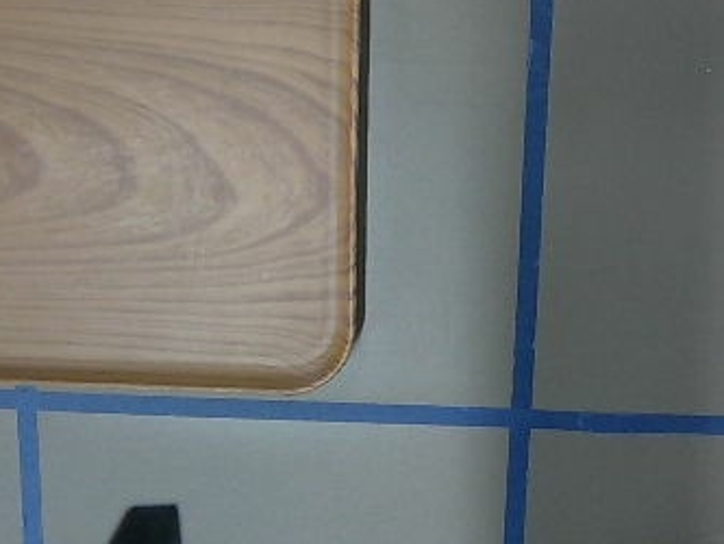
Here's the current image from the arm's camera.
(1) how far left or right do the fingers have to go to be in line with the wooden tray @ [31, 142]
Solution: 7.3 inches left.
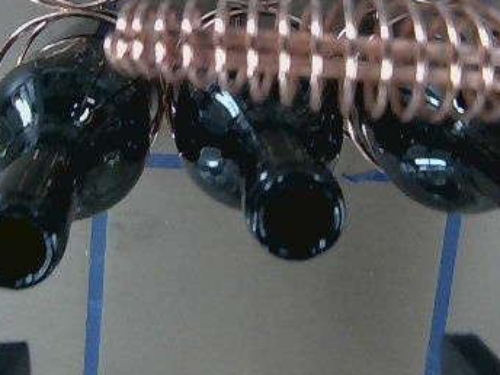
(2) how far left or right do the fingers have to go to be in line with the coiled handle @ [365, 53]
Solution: 1.1 inches right.
